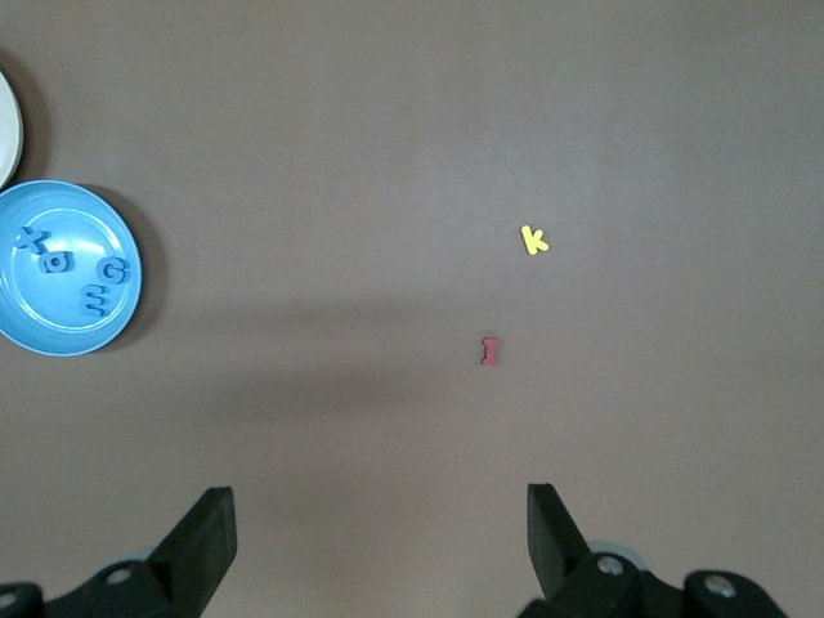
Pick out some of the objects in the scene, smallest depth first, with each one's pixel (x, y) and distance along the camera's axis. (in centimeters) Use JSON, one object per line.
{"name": "yellow letter K", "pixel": [533, 242], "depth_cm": 55.5}
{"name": "blue letter", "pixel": [27, 237], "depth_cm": 56.6}
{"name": "blue letter", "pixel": [112, 271], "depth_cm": 56.9}
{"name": "blue letter", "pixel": [58, 262], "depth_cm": 57.1}
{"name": "blue plate", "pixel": [71, 272], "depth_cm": 57.4}
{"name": "blue letter", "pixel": [93, 300], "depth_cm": 57.4}

